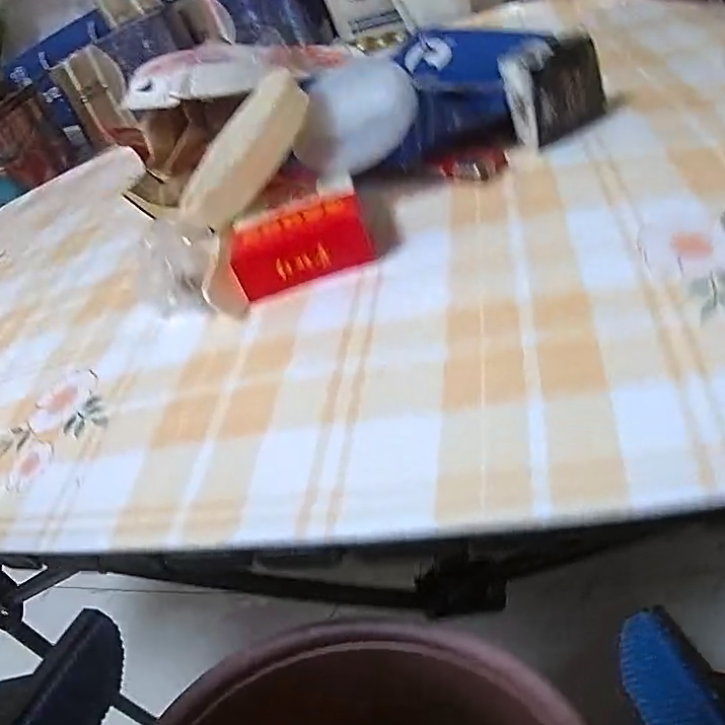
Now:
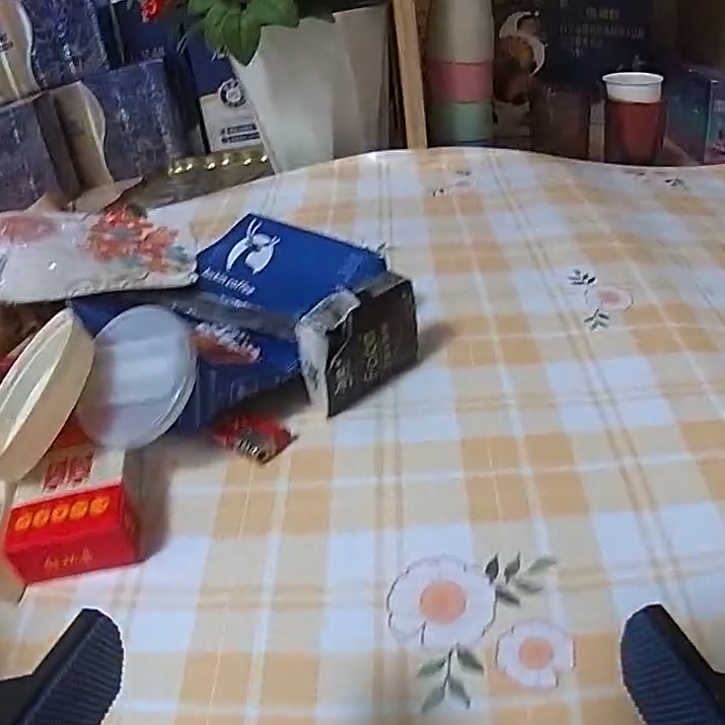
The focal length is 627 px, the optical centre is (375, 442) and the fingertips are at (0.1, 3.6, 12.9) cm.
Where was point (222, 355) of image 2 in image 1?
[432, 98]
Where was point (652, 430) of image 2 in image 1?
out of view
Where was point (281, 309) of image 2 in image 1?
[471, 80]
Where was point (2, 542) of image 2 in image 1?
[227, 262]
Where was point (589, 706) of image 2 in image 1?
out of view
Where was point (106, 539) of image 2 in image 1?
[347, 231]
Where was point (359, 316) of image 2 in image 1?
[554, 63]
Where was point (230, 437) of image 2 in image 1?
[449, 166]
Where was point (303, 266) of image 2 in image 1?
[484, 51]
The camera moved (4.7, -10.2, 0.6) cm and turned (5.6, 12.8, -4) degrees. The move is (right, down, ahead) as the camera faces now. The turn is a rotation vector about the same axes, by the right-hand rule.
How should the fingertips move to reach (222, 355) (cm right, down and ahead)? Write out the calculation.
In image 1: (432, 98)
Lens distortion: too large to triangulate
Depth by eye: about 29.3 cm
Right of the camera: about -7.3 cm
Down from the camera: about -4.2 cm
From the fingertips = (right, down, depth) - fingertips = (-7.3, -4.2, 29.3) - (0.1, 3.6, 12.9) = (-7.4, -7.8, 16.4) cm
Is that point where the fingertips would close? no
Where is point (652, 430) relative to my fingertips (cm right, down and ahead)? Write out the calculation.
In image 1: out of view, so can't triangulate
Depth by eye: about 27.1 cm
Right of the camera: about 12.9 cm
Down from the camera: about -0.6 cm
From the fingertips = (right, down, depth) - fingertips = (12.9, -0.6, 27.1) - (0.1, 3.6, 12.9) = (12.8, -4.2, 14.2) cm
Is that point where the fingertips would close? no
